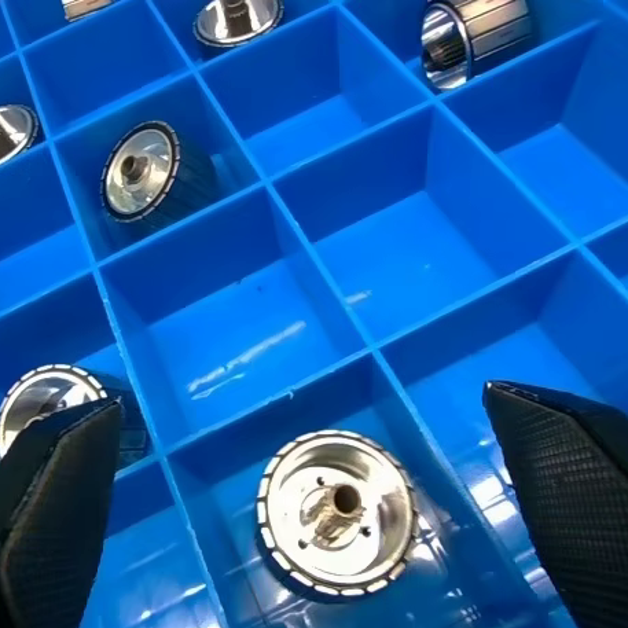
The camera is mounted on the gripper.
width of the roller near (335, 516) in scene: 1.4 in.
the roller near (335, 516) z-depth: 4.7 in.
